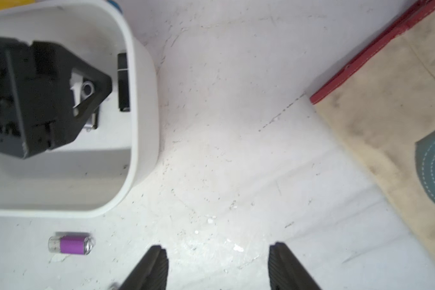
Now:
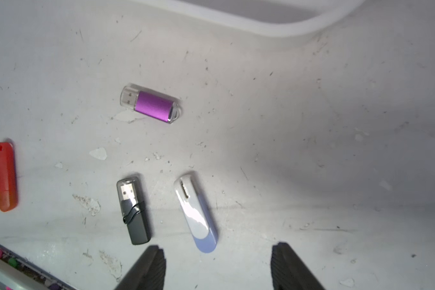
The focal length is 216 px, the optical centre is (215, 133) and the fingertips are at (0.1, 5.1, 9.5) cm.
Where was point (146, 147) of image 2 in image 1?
[78, 275]
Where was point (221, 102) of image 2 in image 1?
[117, 225]
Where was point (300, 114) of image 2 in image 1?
[169, 217]
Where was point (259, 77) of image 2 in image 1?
[135, 200]
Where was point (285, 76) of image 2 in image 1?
[151, 194]
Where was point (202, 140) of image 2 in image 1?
[114, 257]
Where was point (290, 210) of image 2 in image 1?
[187, 288]
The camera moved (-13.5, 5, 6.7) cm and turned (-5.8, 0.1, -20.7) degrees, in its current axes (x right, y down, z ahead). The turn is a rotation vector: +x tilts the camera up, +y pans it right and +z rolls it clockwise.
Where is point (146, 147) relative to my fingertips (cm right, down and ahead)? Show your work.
Match in image 1: (78, 275)
Lens distortion: small
With the camera's turn undone = (78, 275) rotated by (5.8, -0.1, 20.7) degrees = (48, 193)
Shift in x = 48 - 146 = -98 px
Pixels from centre = 48 - 215 = -167 px
Depth = (focal length * move right - pixels from centre * move ahead) / shift = (216 * (-13.5) - (-167) * 6.7) / (-98) = (-2916 - (-1118.9)) / (-98) = -1797.1 / (-98) = 18.3 cm
Right of the camera = (x - centre x) * depth / focal length = (146 - 215) * 18.3 / 216 = -5.8 cm
Down from the camera = (y - centre y) * depth / focal length = (147 - 133) * 18.3 / 216 = 1.2 cm
From the fingertips = (right, down, depth) - fingertips = (-5.8, 1.2, 18.3) - (0.1, 5.1, 9.5) = (-5.9, -3.9, 8.8) cm
Between the fingers? no
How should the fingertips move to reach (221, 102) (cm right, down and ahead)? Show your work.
Match in image 1: (117, 225)
Lens distortion: small
With the camera's turn undone = (117, 225) rotated by (5.8, -0.1, 20.7) degrees = (98, 162)
Shift in x = 98 - 221 = -123 px
Pixels from centre = 98 - 215 = -117 px
Depth = (focal length * move right - pixels from centre * move ahead) / shift = (216 * (-13.5) - (-117) * 6.7) / (-123) = (-2916 - (-783.9)) / (-123) = -2132.1 / (-123) = 17.3 cm
Right of the camera = (x - centre x) * depth / focal length = (221 - 215) * 17.3 / 216 = 0.5 cm
Down from the camera = (y - centre y) * depth / focal length = (102 - 133) * 17.3 / 216 = -2.5 cm
From the fingertips = (right, down, depth) - fingertips = (0.5, -2.5, 17.3) - (0.1, 5.1, 9.5) = (0.4, -7.6, 7.8) cm
Between the fingers? no
